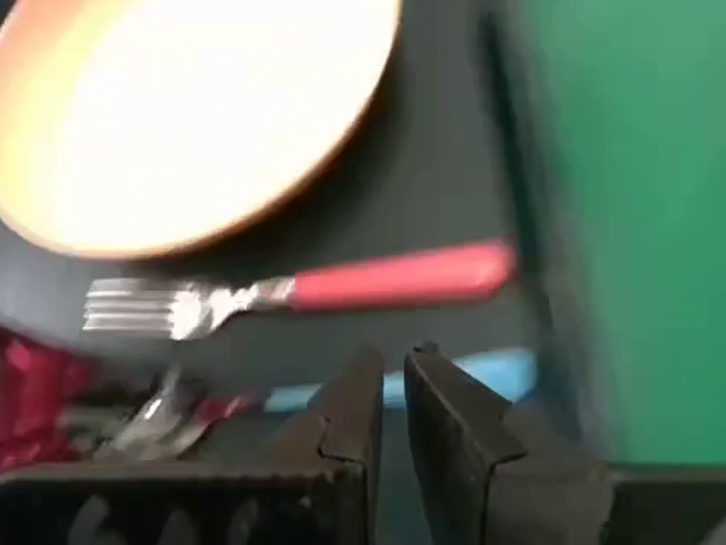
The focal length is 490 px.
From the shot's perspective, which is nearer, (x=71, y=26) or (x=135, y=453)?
(x=135, y=453)

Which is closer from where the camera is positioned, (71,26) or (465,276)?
(465,276)

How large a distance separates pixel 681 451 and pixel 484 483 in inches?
7.92

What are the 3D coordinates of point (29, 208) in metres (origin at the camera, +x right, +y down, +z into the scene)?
(-0.188, -0.036, 0.268)

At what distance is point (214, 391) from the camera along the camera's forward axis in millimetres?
250

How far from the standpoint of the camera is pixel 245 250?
276 millimetres

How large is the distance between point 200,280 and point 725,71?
1.022 feet

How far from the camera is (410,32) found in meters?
0.316

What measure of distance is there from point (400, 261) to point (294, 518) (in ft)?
0.739

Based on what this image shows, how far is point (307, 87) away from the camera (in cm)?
30.6

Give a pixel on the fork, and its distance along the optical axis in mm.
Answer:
(312, 288), 253 mm

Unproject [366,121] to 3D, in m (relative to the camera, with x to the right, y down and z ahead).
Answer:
(0.002, -0.091, 0.296)

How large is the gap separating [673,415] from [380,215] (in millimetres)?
167

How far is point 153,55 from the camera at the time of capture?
336 millimetres

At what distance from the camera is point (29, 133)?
297 millimetres

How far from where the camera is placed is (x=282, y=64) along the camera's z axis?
31.6cm

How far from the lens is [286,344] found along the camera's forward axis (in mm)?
253
